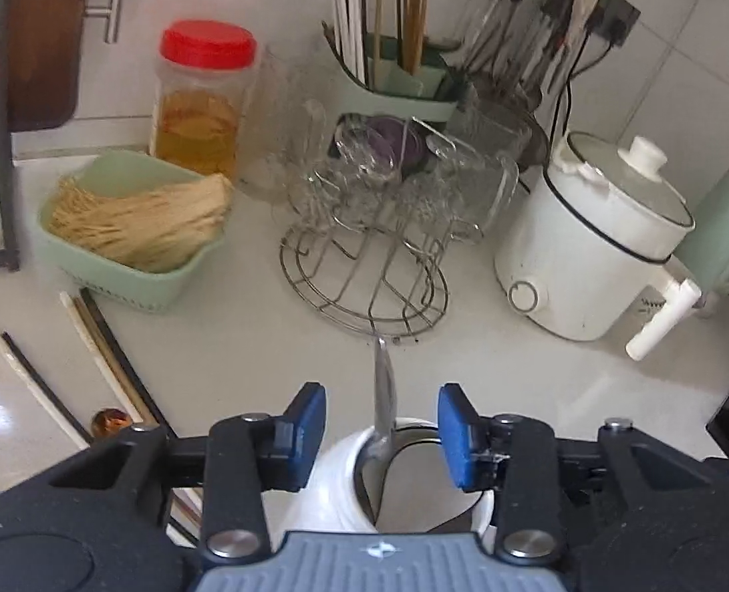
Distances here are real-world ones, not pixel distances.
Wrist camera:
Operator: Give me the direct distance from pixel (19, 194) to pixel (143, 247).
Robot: about 19.6 cm
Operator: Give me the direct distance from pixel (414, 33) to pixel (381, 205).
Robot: about 19.3 cm
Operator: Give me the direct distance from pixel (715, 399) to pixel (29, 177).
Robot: about 87.3 cm
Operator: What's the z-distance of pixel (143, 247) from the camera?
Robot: about 34.1 cm
